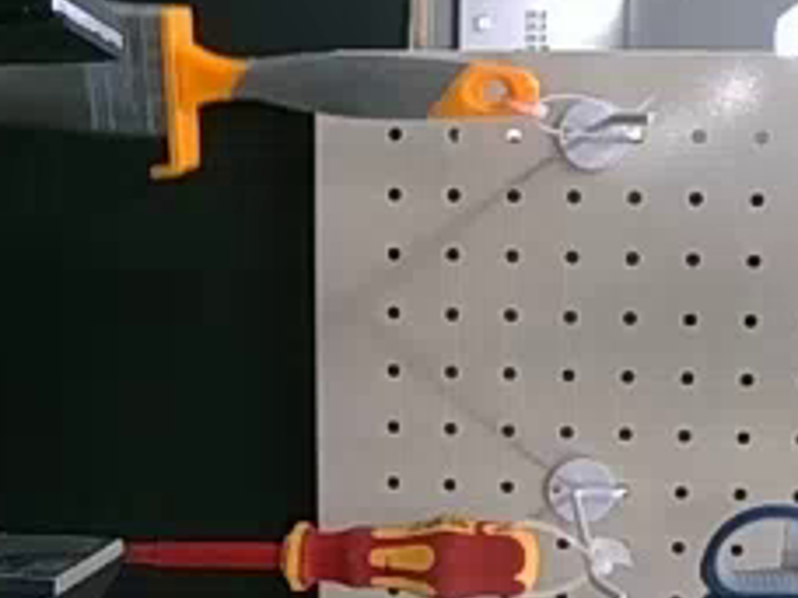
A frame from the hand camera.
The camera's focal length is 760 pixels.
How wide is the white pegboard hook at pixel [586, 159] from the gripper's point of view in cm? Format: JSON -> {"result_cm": 4.9}
